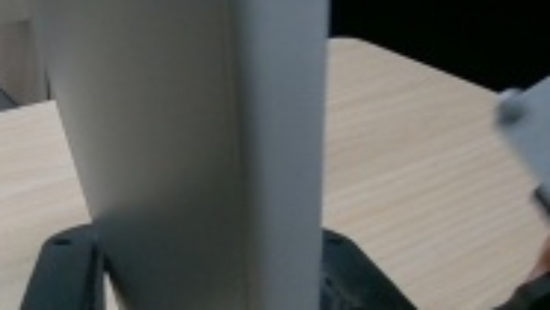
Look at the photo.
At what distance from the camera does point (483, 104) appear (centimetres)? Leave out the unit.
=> 60.3
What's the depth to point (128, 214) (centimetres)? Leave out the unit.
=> 7.9
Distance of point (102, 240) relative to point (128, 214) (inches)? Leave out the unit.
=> 0.7
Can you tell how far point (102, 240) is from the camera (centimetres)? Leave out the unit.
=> 9.3
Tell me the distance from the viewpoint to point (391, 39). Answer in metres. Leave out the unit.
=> 1.520
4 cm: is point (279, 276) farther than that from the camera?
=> yes
